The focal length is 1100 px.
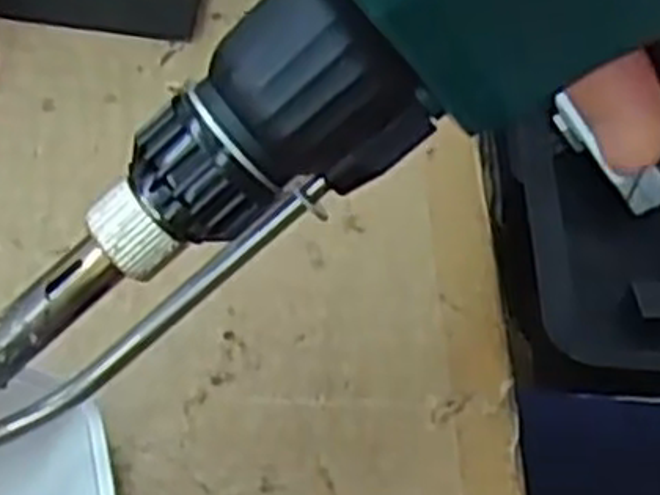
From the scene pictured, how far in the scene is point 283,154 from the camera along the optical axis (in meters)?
0.14

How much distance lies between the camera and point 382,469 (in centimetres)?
19.8

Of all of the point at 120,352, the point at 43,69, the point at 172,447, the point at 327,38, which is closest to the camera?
the point at 327,38

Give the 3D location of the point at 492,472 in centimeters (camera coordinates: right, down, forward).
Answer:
(2.9, 4.1, 19.9)

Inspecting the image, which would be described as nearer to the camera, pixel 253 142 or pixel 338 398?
pixel 253 142

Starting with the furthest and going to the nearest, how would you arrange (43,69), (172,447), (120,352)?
1. (43,69)
2. (172,447)
3. (120,352)

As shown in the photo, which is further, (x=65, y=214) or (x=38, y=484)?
(x=65, y=214)

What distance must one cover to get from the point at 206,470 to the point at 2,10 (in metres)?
0.12

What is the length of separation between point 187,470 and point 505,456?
58 millimetres

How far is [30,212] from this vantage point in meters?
0.22

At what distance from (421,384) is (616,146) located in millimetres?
58

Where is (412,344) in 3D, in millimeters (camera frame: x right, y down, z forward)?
(16, 19, 213)

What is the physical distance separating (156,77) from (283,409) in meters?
0.09

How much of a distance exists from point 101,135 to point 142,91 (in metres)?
0.02

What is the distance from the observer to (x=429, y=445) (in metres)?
0.20

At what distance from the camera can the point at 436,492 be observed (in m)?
0.20

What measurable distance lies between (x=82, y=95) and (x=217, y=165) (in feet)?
0.37

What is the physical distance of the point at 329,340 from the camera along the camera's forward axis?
0.21 m

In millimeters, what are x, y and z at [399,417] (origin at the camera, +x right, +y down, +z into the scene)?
(13, 31, 204)

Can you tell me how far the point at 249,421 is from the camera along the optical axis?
0.20 m

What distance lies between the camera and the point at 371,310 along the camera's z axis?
215 mm

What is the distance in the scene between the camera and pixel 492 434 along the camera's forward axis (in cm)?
20.4

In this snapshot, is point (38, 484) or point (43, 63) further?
point (43, 63)
